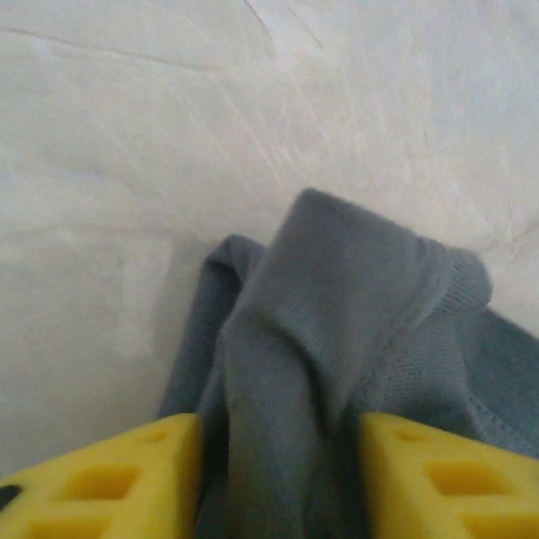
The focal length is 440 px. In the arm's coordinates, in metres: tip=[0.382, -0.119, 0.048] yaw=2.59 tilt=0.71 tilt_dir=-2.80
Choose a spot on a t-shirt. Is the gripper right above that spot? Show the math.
T-shirt: pixel (316, 338)
Where the gripper would land: (280, 437)
Offset right in the picture: about 0.004 m
Offset up in the picture: about 0.021 m
Picture right, in the arm's axes = (cos(yaw), sin(yaw)) = (cos(2.59), sin(2.59)) = (-0.852, 0.524)
Picture up, in the arm's axes = (-sin(yaw), cos(yaw)) = (-0.524, -0.852)
Move = offset right * picture right + offset up * picture up = 0.004 * (-0.852, 0.524) + 0.021 * (-0.524, -0.852) = (-0.014, -0.016) m
Goal = tip + move = (0.382, -0.119) + (-0.014, -0.016) = (0.368, -0.135) m
Length of the move = sqrt((-0.014)^2 + (-0.016)^2) = 0.021 m
Lined up (within 0.02 m)? 0.021 >= 0.02, so no
